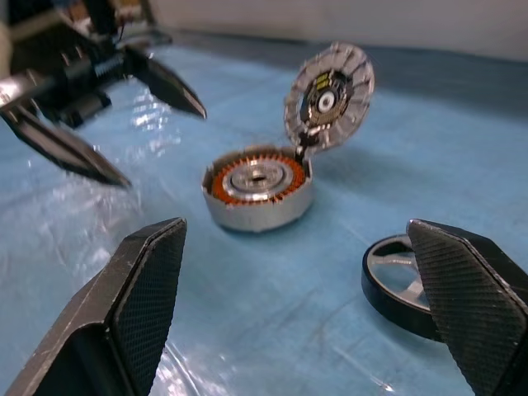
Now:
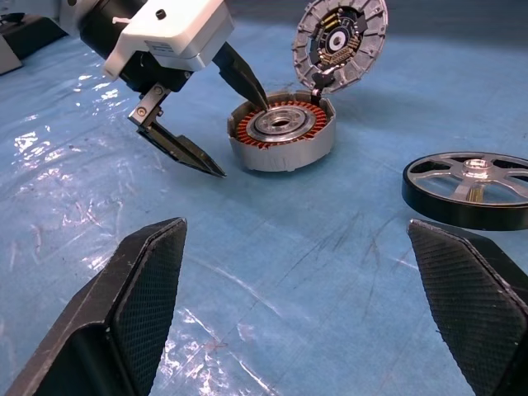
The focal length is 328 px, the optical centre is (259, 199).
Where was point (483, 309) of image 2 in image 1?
on the gripper
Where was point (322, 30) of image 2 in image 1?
[313, 90]
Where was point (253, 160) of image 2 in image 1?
[220, 216]
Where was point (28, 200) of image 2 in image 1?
[10, 224]
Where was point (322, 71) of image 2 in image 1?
[309, 130]
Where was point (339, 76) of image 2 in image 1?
[323, 138]
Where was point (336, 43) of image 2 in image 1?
[325, 103]
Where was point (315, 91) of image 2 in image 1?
[299, 149]
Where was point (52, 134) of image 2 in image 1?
hidden
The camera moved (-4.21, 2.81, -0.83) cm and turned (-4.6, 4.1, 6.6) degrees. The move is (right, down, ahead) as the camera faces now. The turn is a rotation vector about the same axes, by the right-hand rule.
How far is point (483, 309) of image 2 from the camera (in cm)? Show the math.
In image 1: it moves with the camera, so can't triangulate
Estimated depth ≈ 7.0 cm
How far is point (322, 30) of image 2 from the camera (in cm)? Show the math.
In image 1: (313, 90)
Lens distortion: small
Corrected for the turn = (313, 90) rotated by (4.6, -4.1, -6.6) degrees = (276, 57)
Parallax in x = 276 - 322 = -46 px
Pixels from centre = 276 - 259 = 17 px
Depth = (focal length × move right - pixels from centre × move ahead) / parallax = (328 × (-4.21) - 17 × (-0.83)) / (-46) = (-1380.88 - (-14.11)) / (-46) = -1366.77 / (-46) = 29.7 cm
